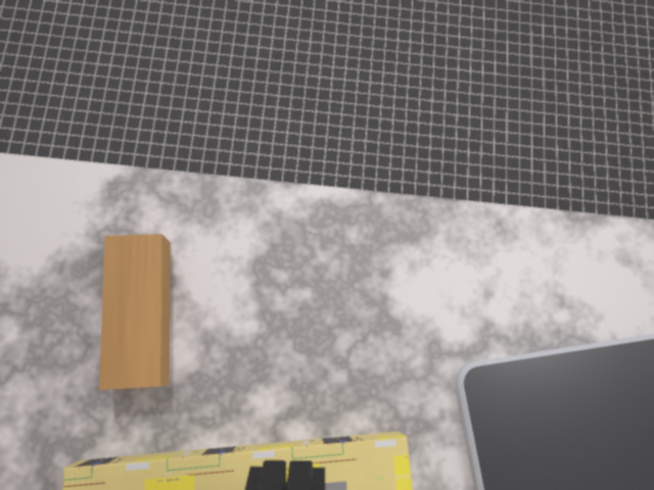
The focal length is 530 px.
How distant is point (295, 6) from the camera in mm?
1270

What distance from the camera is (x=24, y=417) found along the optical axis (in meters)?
0.239

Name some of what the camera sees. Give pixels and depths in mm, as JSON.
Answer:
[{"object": "phone", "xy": [562, 418], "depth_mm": 246}, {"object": "block", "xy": [135, 312], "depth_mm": 235}]

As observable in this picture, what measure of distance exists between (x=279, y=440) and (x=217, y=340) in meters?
0.054

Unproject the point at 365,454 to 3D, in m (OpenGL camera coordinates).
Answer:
(0.016, -0.089, -0.224)

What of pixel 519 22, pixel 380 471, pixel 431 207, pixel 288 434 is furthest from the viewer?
pixel 519 22

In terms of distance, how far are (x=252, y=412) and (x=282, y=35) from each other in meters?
1.159

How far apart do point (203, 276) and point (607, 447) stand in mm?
205

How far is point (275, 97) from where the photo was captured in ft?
3.980

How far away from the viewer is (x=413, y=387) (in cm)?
25.3

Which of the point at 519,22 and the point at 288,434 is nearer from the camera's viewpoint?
the point at 288,434

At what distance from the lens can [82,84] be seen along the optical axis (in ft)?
3.906

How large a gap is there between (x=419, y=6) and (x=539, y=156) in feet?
1.529

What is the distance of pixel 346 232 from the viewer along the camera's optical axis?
0.879 ft

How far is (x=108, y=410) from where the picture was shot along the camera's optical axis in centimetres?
24.2

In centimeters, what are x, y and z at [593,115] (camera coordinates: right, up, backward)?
(63.0, 30.6, -125.5)

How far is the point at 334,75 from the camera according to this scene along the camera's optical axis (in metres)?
1.236

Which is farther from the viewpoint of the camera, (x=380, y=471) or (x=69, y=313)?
(x=69, y=313)
